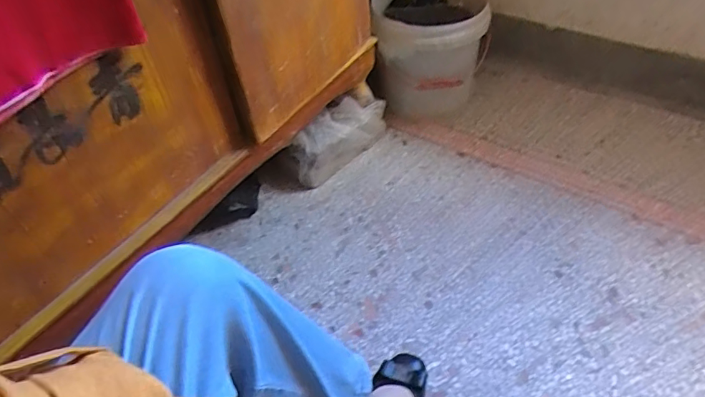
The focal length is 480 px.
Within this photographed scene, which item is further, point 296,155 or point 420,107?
point 420,107

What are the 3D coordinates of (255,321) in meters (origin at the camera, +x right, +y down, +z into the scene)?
(-0.085, 0.108, 0.423)

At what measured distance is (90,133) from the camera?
1.848 feet

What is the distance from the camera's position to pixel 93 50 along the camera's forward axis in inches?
21.39

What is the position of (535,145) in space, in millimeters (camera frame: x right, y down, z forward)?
(428, -125, 1126)

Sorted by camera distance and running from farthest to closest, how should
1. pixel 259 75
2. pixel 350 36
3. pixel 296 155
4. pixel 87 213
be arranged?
1. pixel 296 155
2. pixel 350 36
3. pixel 259 75
4. pixel 87 213

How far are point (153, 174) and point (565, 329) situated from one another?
2.251 feet

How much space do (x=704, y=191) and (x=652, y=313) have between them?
0.348 m

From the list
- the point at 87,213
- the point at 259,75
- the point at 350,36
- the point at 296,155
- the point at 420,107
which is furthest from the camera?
the point at 420,107

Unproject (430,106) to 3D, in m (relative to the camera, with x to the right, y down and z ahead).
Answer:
(0.190, -0.223, 1.168)

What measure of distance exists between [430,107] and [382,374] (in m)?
0.677

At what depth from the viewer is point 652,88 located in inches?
46.45

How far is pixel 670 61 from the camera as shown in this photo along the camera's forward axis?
1.137 metres

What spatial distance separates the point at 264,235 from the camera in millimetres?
974

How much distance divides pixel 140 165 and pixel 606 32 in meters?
1.127

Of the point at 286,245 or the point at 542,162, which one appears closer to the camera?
the point at 286,245

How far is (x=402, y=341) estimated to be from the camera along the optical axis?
0.794 meters

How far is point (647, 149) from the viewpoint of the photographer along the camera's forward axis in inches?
42.69

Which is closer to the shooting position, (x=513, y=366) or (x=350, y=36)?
(x=513, y=366)

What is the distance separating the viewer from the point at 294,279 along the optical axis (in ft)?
2.932

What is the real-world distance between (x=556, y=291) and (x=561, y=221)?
0.170 metres

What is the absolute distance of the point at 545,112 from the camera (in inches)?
47.44

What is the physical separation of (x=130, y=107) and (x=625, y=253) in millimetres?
863
